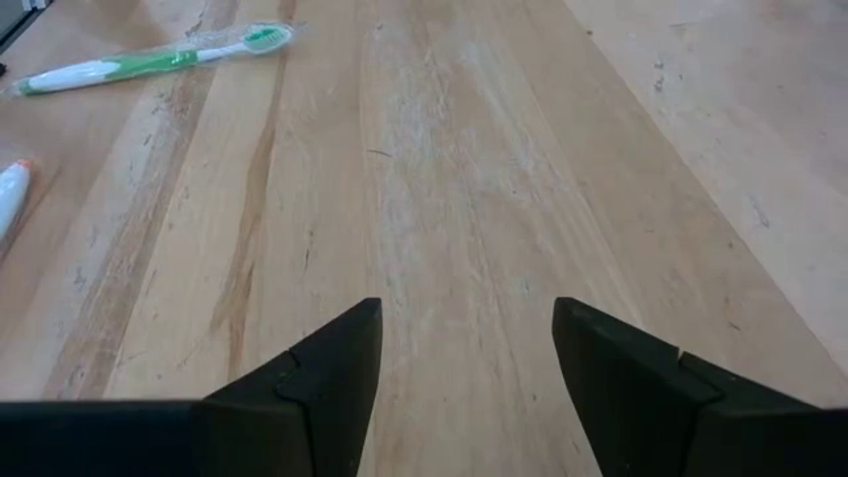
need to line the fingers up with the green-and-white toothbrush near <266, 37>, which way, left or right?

left

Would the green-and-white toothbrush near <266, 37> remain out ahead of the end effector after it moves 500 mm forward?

no

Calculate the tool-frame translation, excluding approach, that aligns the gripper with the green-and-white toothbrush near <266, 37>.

113 mm left; 82 mm up

